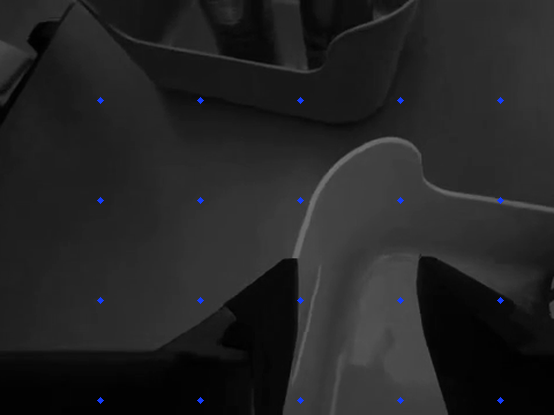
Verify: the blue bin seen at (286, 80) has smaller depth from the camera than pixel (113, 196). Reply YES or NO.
YES.

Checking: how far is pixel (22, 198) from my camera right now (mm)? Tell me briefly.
Pixel (22, 198) sits about 357 millimetres away.

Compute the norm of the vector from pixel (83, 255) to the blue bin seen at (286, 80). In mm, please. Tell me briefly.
Best guess: 214 millimetres.

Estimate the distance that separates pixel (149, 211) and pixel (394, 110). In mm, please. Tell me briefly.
~231 millimetres

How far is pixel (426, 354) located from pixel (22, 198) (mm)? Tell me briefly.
I'd say 360 millimetres.

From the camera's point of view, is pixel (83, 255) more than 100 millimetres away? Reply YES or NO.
YES.

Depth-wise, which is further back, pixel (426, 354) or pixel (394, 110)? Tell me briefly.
The farther one is pixel (394, 110).

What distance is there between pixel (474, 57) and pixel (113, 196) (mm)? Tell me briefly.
Just about 357 millimetres.

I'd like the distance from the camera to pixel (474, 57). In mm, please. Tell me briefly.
346 millimetres.

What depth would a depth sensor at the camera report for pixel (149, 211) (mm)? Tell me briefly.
Maybe 329 millimetres.

